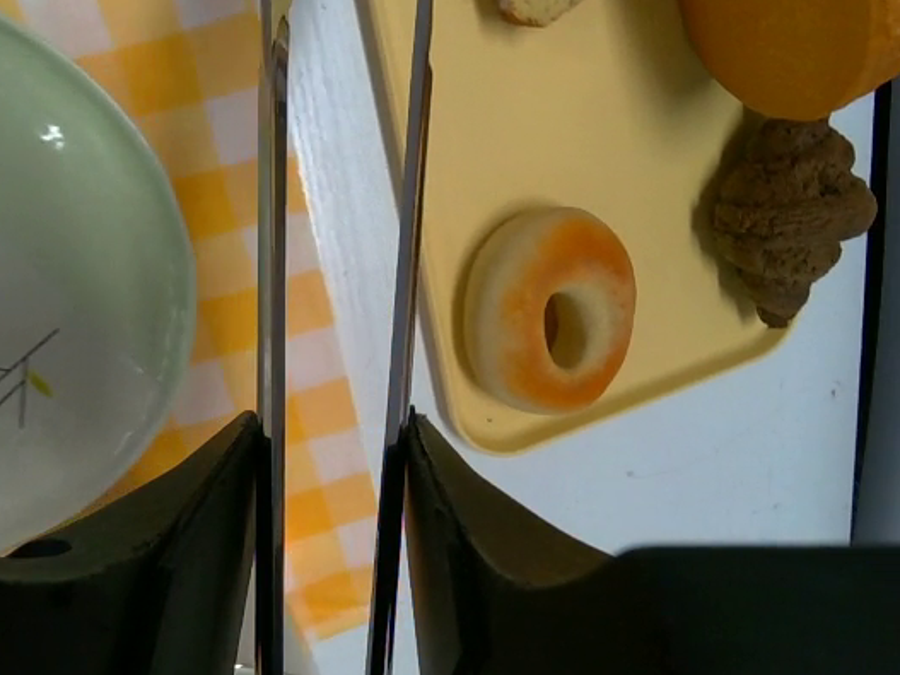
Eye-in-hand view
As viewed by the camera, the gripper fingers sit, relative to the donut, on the left.
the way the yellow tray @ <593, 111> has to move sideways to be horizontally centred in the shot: left.
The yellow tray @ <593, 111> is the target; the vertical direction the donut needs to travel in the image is up.
